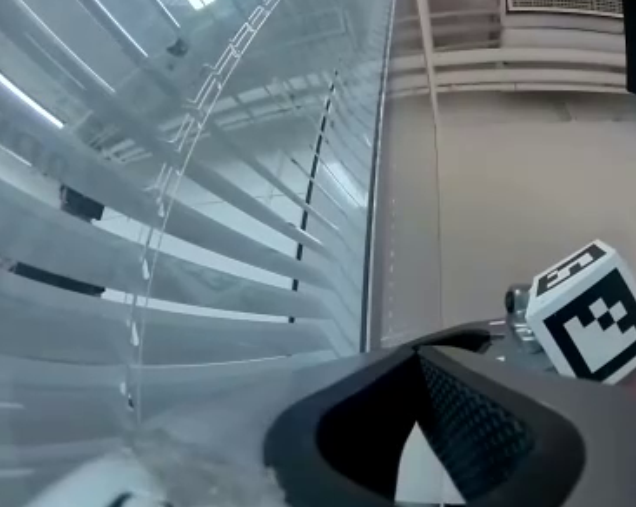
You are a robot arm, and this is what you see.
**Question:** For this image, determine the depth of the point at 452,290. Give it in m.
**Answer:** Approximately 1.212 m.

**Question:** For this image, determine the depth of the point at 504,153. Give it in m.
**Answer:** Approximately 1.192 m.

**Question:** For this image, determine the depth of the point at 527,54. Give it in m.
**Answer:** Approximately 0.842 m.

**Question:** For this image, determine the depth of the point at 457,269. Give it in m.
**Answer:** Approximately 1.214 m.

**Question:** For this image, determine the depth of the point at 583,157. Give it in m.
**Answer:** Approximately 0.956 m.

**Question:** For this image, determine the depth of the point at 466,261. Give it in m.
**Answer:** Approximately 1.199 m.

**Question:** Depth estimate for the point at 574,146, please. Give it in m.
**Answer:** Approximately 0.990 m.

**Question:** how far away is the point at 574,146 from the point at 527,54
Give it in m.
**Answer:** Approximately 0.661 m.

